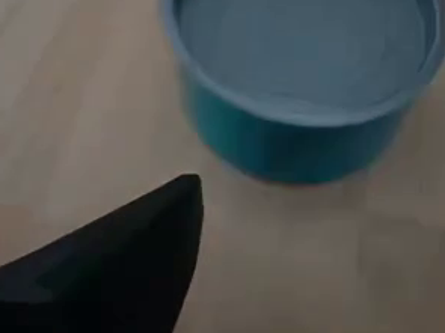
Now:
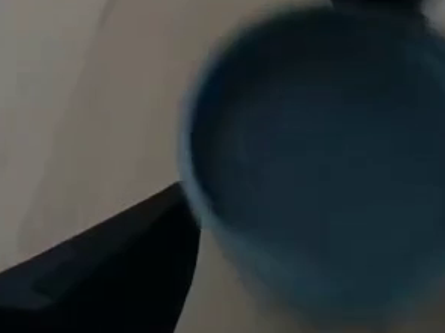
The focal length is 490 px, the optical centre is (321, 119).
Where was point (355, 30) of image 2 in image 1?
moved
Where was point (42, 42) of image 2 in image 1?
out of view
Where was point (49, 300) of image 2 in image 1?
on the gripper
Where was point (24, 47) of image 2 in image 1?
out of view
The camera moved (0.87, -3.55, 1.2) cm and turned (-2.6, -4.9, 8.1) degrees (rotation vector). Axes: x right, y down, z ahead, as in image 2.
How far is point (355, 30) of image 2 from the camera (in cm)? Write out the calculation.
In image 1: it moved, so can't triangulate
Estimated depth: about 10.2 cm
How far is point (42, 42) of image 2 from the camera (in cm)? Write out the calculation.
In image 1: out of view, so can't triangulate
Estimated depth: about 14.6 cm
